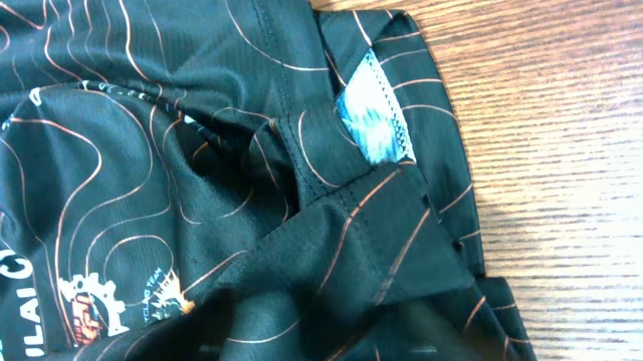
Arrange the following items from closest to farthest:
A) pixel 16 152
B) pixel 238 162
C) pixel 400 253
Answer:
pixel 400 253, pixel 238 162, pixel 16 152

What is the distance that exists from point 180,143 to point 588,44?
0.14 meters

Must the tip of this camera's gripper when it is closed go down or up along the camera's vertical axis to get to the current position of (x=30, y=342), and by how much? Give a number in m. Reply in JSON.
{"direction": "down", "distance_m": 0.047}

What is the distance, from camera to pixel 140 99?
0.424 ft

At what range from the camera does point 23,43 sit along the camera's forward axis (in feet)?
0.50

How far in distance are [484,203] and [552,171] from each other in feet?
0.07

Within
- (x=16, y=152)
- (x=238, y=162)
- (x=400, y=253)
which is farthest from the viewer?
(x=16, y=152)

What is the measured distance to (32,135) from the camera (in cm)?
14.4

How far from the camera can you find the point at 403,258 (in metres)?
0.10

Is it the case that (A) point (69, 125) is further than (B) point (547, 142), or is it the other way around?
(A) point (69, 125)

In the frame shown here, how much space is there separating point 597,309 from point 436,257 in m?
0.05

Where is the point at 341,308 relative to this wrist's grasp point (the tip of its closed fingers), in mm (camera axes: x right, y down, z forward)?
(7, 5, 6)

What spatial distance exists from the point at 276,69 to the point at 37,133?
4.55 inches

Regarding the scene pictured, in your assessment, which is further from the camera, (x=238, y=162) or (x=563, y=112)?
(x=238, y=162)

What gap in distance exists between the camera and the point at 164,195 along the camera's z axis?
0.424 ft

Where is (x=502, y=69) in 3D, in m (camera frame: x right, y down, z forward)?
(0.059, -0.035, 0.104)

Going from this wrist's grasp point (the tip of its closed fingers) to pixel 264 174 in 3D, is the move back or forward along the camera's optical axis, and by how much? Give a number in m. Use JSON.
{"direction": "forward", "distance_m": 0.024}

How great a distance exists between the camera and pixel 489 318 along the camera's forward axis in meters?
0.10

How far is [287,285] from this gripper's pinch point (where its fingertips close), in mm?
13

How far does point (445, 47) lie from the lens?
109mm

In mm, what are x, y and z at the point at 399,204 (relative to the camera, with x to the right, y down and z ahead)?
(24, 7, 98)

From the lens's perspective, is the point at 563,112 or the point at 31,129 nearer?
the point at 563,112

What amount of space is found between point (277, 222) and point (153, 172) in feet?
0.18

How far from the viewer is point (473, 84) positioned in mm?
107

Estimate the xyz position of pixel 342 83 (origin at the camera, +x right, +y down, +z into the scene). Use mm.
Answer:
(8, -33, 111)

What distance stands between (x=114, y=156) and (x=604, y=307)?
7.10 inches

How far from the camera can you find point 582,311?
3.86 inches
